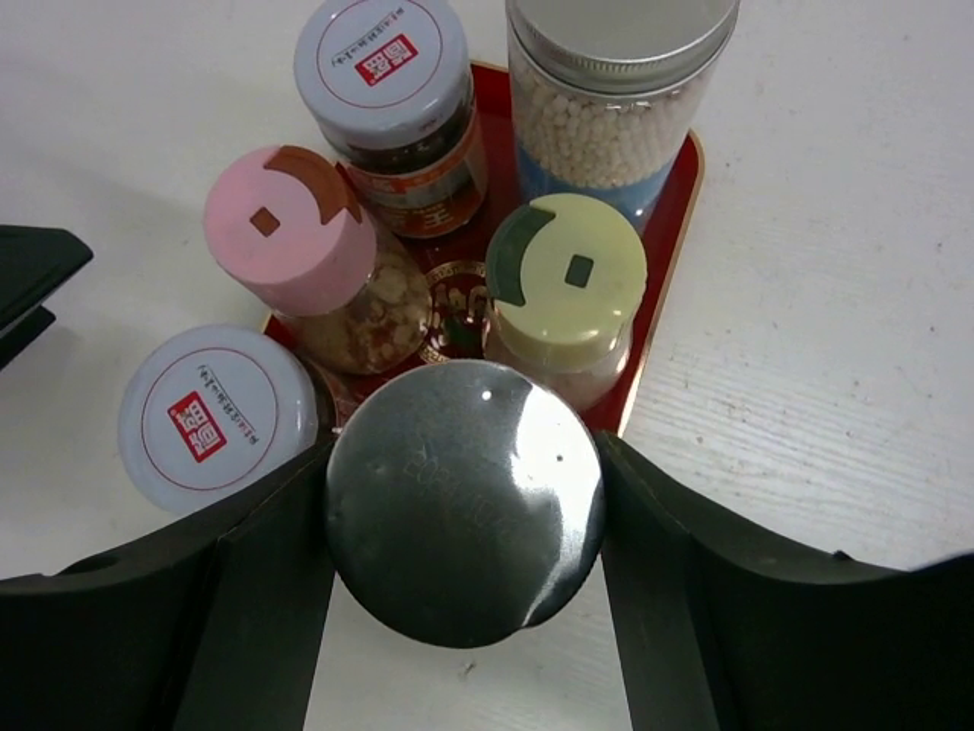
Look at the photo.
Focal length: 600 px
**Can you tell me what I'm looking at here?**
This is a view from above of jars and shaker bottles gathered on and around a red tray with a gold edge, on a pale, slightly speckled surface. Their lids come in white, silver, pink and pale yellow. Dark gripper fingers reach in from the bottom on either side of a shiny round lid.

**What's the camera's distance to the purple-lidded jar at (381, 70)? Answer in centimetres.**
Around 20.3 cm.

**Say the depth of the white bench at (824, 303). Answer in centimetres.**
27.3 cm, roughly.

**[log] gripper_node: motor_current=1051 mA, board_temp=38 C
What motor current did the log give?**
1051 mA

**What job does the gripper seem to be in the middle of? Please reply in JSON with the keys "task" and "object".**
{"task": "picking up or placing a container at a tray", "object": "container with a shiny silver lid"}

**What gripper opening do I need for the silver-capped jar at (455, 532)? Answer in centimetres.**
I'd put it at 5.3 cm.

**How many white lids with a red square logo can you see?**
There are two white lids with a red square logo.

**Need depth of the red tray at (674, 198) from the camera. Answer in centimetres.**
Its depth is about 27.6 cm.

